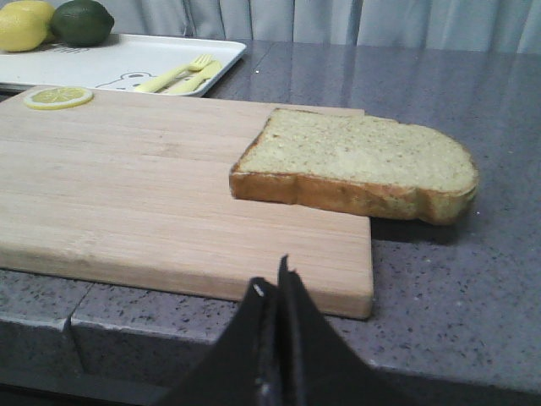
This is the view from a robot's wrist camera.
**Question:** Which one's nearer, pixel (538, 145) or pixel (218, 220)? Format: JSON
**Answer:** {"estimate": "pixel (218, 220)"}

**Question:** Which one's nearer, pixel (510, 167) or pixel (237, 169)? Format: JSON
**Answer:** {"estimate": "pixel (237, 169)"}

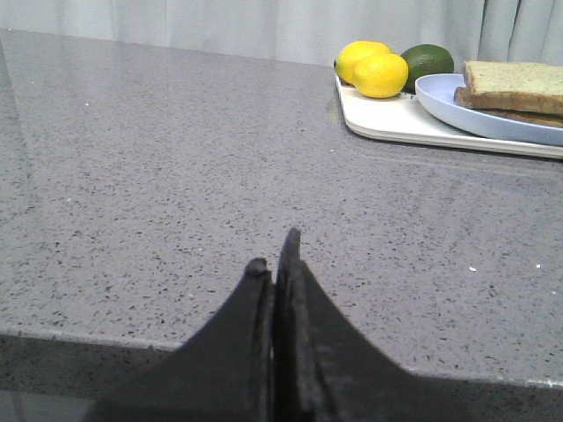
**Question:** Which one's nearer, pixel (482, 32) or pixel (181, 237)? Format: JSON
**Answer:** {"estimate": "pixel (181, 237)"}

**Question:** Which one's nearer, pixel (198, 181) or pixel (274, 407)? Format: JSON
**Answer:** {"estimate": "pixel (274, 407)"}

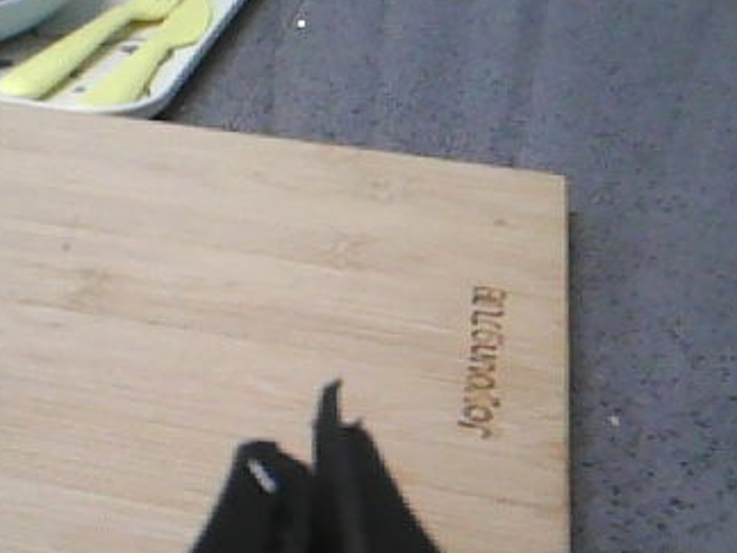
**Question:** Which one's nearer, the wooden cutting board near (21, 312) or pixel (328, 196)? Format: JSON
**Answer:** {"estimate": "wooden cutting board near (21, 312)"}

**Question:** Which one's nearer, pixel (628, 296) or pixel (26, 333)? Format: JSON
**Answer:** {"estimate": "pixel (26, 333)"}

